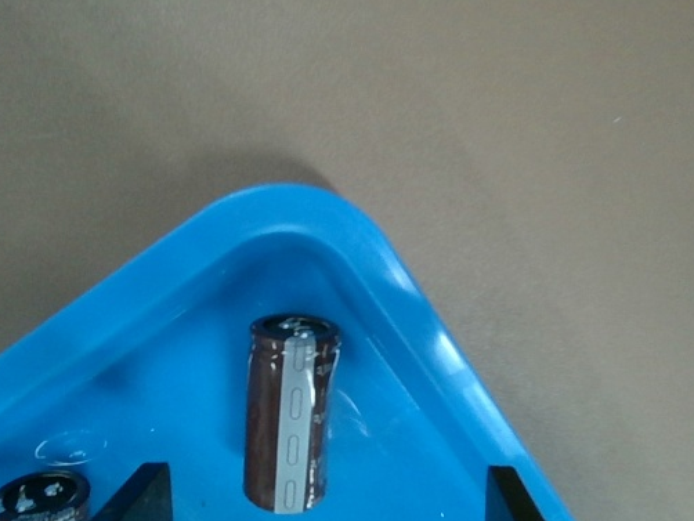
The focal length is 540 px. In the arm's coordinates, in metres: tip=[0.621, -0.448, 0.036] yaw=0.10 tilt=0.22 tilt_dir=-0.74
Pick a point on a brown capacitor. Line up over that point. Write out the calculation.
Brown capacitor: at (291, 409)
Going straight down, the gripper lands at: (325, 472)
Gap right in the image ≈ -0.011 m
Gap up in the image ≈ 0.025 m
Image right, in the arm's axes = (cos(yaw), sin(yaw)) = (cos(0.10), sin(0.10)) = (0.995, 0.100)
Image up, in the arm's axes = (-sin(yaw), cos(yaw)) = (-0.100, 0.995)
Move = gap right · image right + gap up · image up = -0.011 · (0.995, 0.100) + 0.025 · (-0.100, 0.995) = (-0.013, 0.024) m
Goal = tip + move = (0.621, -0.448) + (-0.013, 0.024) = (0.608, -0.424) m
Length of the move = √((-0.013)² + 0.024²) = 0.027 m
Lined up already (within 0.02 m)? 0.027 ≥ 0.02, so no
